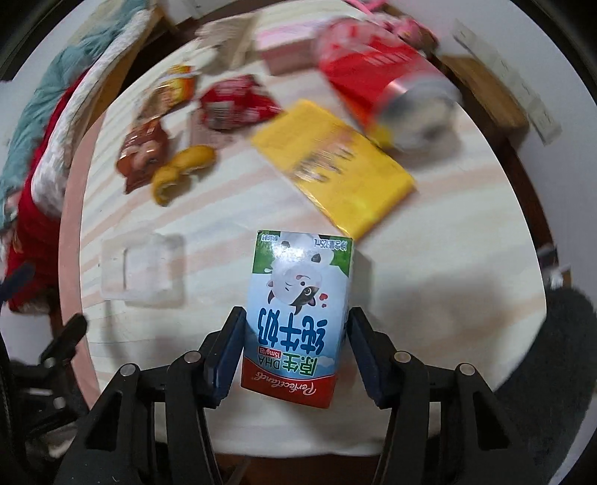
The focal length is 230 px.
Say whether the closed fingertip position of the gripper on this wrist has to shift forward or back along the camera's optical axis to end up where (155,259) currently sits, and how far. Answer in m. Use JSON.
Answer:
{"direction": "forward", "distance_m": 0.036}

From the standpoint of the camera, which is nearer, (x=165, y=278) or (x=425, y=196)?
(x=425, y=196)

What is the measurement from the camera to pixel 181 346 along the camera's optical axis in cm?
14.9

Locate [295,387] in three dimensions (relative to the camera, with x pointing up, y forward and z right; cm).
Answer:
(-6.2, 9.4, -0.1)

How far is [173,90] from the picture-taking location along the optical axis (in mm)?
174

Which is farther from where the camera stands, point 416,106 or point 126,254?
point 126,254

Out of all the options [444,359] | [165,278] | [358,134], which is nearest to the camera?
[444,359]

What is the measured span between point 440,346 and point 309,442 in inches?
4.21

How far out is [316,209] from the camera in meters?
0.140

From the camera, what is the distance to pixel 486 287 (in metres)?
0.105

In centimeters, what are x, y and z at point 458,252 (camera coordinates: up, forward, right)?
(0.1, 11.4, 9.7)

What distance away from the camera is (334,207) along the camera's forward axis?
126 mm

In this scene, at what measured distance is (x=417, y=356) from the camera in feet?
0.365

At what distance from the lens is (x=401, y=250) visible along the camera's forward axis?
4.85 inches

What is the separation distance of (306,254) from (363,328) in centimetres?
4.1

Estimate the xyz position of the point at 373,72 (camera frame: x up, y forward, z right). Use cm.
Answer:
(10.2, 9.5, 4.3)

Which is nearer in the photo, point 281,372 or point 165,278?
point 281,372

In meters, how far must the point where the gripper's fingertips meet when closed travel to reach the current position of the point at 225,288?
0.053

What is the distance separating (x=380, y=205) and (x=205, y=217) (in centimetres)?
12.0

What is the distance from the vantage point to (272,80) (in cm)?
16.6

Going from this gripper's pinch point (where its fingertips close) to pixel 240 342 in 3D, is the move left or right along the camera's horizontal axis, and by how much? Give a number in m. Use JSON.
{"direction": "left", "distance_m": 0.027}

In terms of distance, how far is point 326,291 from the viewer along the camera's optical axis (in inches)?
3.82

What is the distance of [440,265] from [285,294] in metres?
0.091

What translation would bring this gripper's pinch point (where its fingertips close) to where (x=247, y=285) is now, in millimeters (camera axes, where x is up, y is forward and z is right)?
(16, 14, -33)

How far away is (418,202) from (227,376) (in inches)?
5.33

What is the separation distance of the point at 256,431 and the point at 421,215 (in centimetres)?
18.3

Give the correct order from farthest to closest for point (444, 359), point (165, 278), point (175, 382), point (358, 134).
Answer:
point (165, 278), point (358, 134), point (444, 359), point (175, 382)
